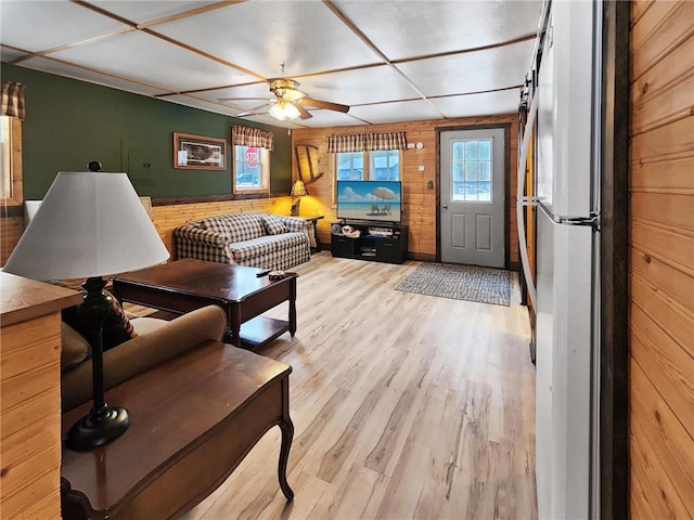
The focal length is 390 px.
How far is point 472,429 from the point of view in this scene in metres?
2.11

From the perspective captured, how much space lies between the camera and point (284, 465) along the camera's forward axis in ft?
5.28

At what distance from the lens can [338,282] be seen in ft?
17.0

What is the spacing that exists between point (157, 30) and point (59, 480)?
2.91 meters

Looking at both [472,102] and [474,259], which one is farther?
[474,259]

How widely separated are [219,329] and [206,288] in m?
1.21

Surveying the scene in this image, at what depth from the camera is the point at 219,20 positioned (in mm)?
2527

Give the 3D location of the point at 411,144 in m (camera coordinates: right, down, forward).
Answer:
(1.06, -1.89, 6.47)

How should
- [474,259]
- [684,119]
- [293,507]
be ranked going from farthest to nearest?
[474,259] → [293,507] → [684,119]

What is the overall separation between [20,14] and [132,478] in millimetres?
2881

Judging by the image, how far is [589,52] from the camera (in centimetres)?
84

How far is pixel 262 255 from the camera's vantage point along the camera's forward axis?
5293 millimetres

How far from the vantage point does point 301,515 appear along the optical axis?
5.14 feet

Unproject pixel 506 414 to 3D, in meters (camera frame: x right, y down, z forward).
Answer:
(0.91, 0.88, 2.24)

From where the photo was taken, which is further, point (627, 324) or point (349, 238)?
point (349, 238)

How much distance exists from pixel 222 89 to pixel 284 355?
9.99 feet

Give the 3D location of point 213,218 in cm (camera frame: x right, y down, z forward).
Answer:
(-183, -57, 541)

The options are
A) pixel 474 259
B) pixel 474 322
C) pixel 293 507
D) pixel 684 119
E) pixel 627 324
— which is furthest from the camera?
pixel 474 259

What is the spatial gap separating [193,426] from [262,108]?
4.87m

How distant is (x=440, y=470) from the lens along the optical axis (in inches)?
71.2

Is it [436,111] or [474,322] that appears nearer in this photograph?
[474,322]

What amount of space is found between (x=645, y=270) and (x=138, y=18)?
3.02 meters

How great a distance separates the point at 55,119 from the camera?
153 inches
